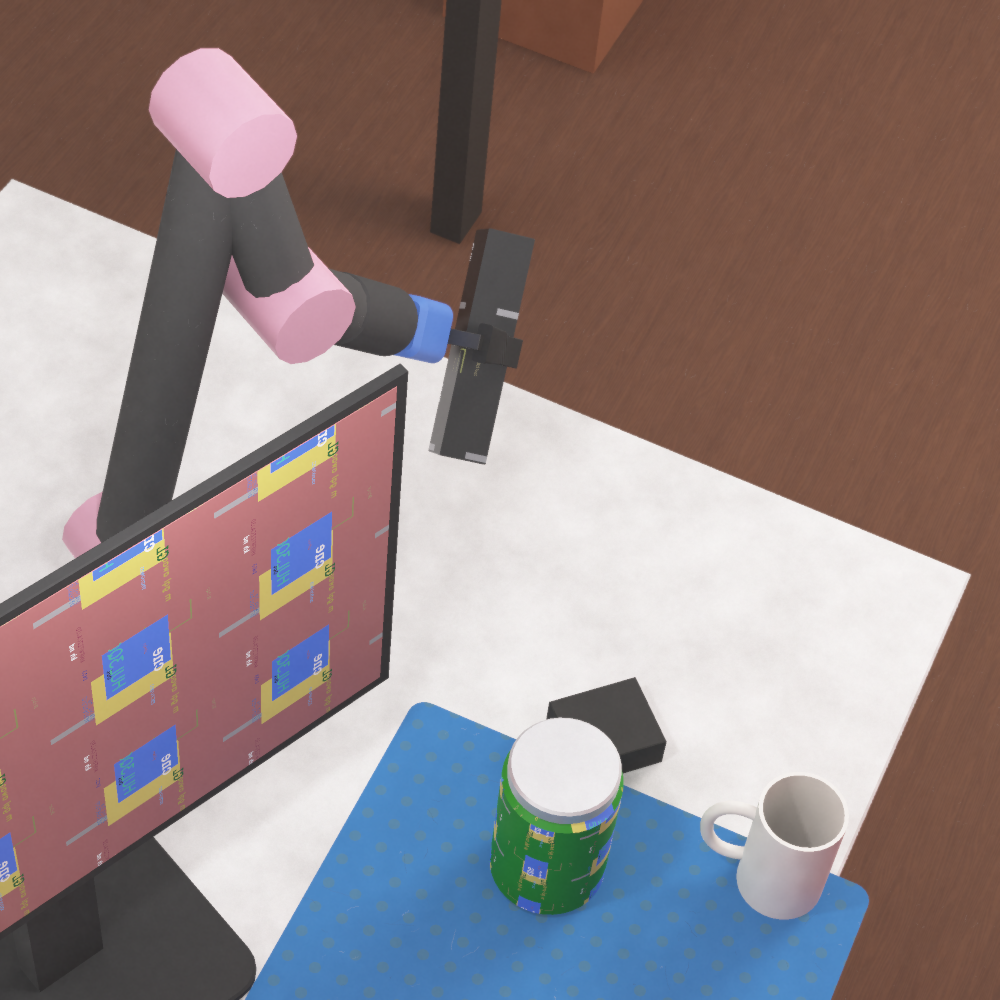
> Relative to the camera, is the box located at (466, 375) farther off than the jar located at (556, 815)? Yes or no?
Yes
> Kindly provide the distance between the jar located at (556, 815) and the box located at (466, 375). Measure in cm. Round it. Spell it out.
Forty-one centimetres
> Now find how far point (847, 870) is from the mug located at (777, 863). Measure in cm. Round it. Spell it out.
One hundred nine centimetres
